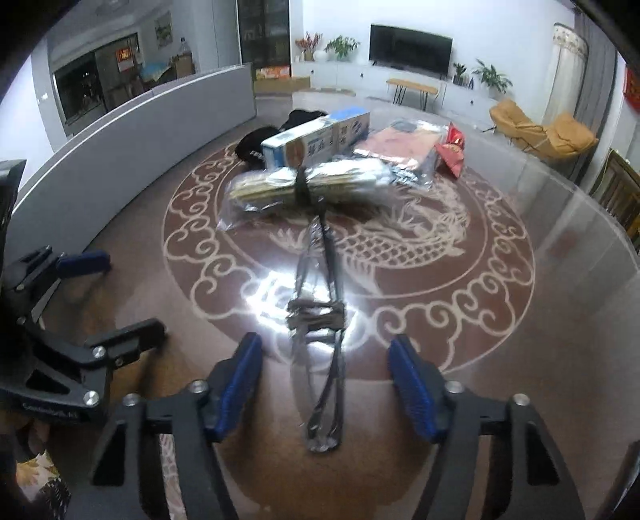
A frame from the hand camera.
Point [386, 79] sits 1.990 meters from the camera.
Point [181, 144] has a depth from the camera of 0.259 meters.
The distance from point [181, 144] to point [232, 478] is 0.356 meters.
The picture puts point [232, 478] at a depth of 0.082 meters.
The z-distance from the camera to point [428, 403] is 0.066 meters.
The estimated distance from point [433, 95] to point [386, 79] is 0.539 meters.
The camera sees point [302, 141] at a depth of 0.195 meters.
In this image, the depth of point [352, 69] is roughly 2.055 meters.
